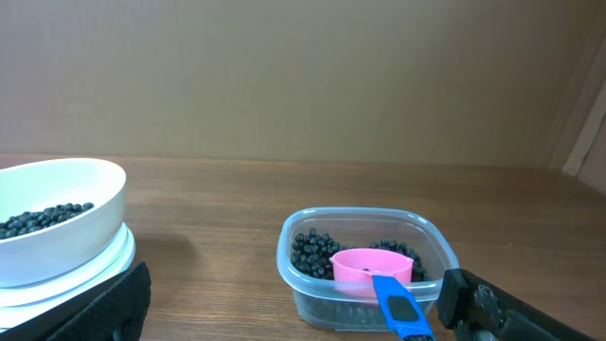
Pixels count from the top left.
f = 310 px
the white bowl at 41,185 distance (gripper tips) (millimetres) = 404
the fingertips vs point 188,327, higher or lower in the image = higher
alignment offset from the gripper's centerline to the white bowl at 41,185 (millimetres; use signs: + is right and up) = [-307, -94]
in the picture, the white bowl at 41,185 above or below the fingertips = above
